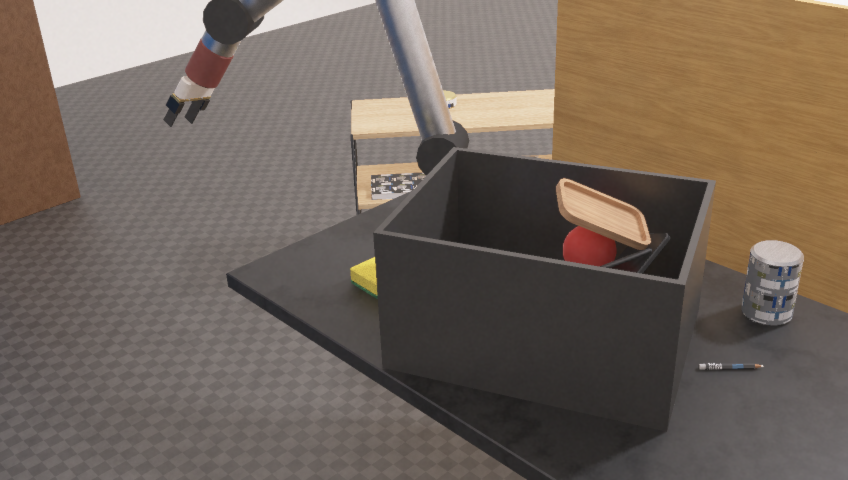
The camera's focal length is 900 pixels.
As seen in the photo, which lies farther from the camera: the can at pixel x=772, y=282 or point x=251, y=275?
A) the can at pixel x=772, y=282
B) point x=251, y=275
B

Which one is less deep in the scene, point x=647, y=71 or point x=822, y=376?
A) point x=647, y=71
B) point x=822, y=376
B

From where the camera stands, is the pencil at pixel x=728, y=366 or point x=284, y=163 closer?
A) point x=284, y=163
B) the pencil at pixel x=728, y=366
B

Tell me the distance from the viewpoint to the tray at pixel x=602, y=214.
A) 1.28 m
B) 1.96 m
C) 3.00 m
A

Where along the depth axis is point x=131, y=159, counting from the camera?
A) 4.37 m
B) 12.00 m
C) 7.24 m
A

